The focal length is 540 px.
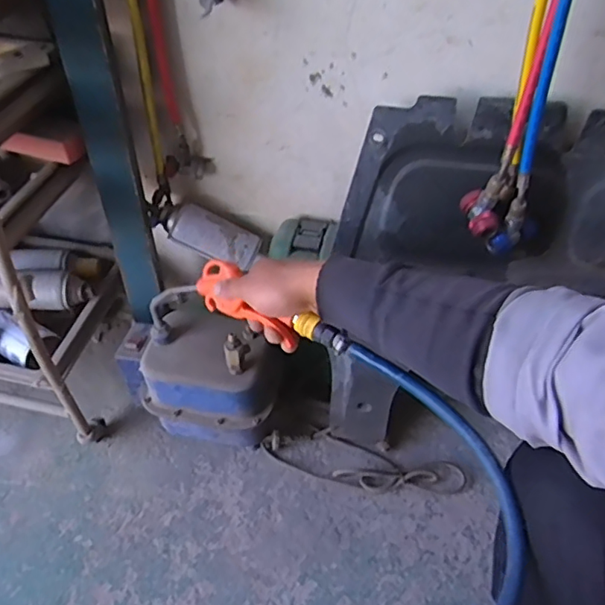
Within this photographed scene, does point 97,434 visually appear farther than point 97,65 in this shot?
Yes

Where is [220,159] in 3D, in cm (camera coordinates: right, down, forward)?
(-11.6, -20.1, 76.7)

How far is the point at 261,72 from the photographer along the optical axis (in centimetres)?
66.1

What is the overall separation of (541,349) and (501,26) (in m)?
0.373

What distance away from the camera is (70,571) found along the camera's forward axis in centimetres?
74.0

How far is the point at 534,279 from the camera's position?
0.676m

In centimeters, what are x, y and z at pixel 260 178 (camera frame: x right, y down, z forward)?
(-6.0, -17.8, 77.8)

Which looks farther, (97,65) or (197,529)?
(197,529)

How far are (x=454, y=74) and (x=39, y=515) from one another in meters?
0.811

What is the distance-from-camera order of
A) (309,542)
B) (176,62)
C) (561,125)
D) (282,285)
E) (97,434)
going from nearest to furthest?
1. (282,285)
2. (561,125)
3. (176,62)
4. (309,542)
5. (97,434)

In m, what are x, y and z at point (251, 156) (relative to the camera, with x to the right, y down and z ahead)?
(-0.071, -0.203, 0.754)

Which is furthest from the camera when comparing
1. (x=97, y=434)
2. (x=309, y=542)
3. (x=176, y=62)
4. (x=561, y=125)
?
(x=97, y=434)

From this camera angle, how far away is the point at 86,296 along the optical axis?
32.57 inches

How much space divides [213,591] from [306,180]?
22.44 inches

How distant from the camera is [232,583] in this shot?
0.726m

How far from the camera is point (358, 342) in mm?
520

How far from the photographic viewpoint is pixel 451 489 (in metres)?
0.816

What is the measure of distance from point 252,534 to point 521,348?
0.537 m

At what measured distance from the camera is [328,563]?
74.4 cm

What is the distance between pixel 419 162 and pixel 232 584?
0.594m

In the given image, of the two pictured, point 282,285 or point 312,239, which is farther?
point 312,239

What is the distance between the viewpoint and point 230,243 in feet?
2.628

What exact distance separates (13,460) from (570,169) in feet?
2.895
